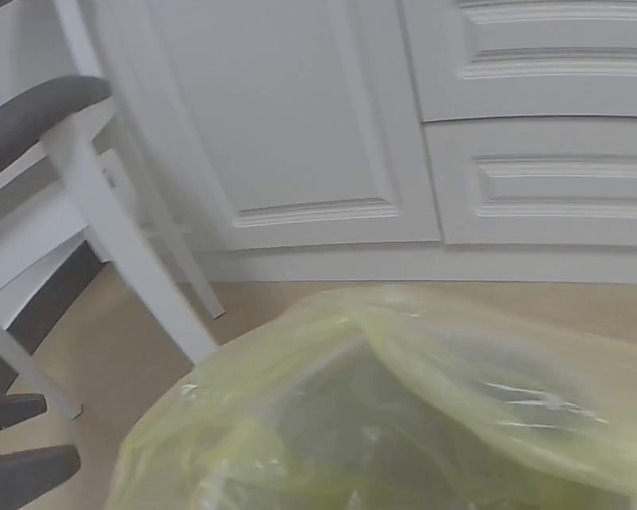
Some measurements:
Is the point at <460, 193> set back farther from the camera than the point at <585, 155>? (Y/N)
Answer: Y
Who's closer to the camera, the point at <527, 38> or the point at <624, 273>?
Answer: The point at <527, 38>
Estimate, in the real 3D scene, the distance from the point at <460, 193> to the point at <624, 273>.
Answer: ~26.9 cm
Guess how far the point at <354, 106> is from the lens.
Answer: ~51.0 cm
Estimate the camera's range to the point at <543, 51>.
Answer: ~36.8 cm
